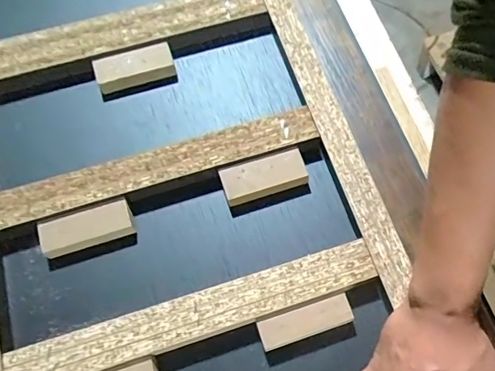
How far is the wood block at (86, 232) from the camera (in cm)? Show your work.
Endpoints: (39, 243), (132, 215)
Actual span ≈ 8.8 cm
Apparent span = √((132 - 39)² + (243 - 215)²) = 97 px
Focal length ≈ 450 px
Depth = focal length × actual span / apparent span = 450 × 8.8 / 97 = 40.8 cm
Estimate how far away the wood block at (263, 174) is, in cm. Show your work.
Endpoints: (223, 190), (305, 165)
Actual span ≈ 8.3 cm
Apparent span = √((305 - 223)² + (190 - 165)²) = 86 px
Depth = focal length × actual span / apparent span = 450 × 8.3 / 86 = 43.4 cm
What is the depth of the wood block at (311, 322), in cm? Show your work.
Endpoints: (259, 337), (350, 306)
Actual span ≈ 8.3 cm
Apparent span = √((350 - 259)² + (337 - 306)²) = 96 px
Depth = focal length × actual span / apparent span = 450 × 8.3 / 96 = 38.9 cm
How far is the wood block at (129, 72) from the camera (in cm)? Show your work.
Endpoints: (95, 79), (173, 59)
Actual span ≈ 8.4 cm
Apparent span = √((173 - 95)² + (79 - 59)²) = 81 px
Depth = focal length × actual span / apparent span = 450 × 8.4 / 81 = 46.7 cm
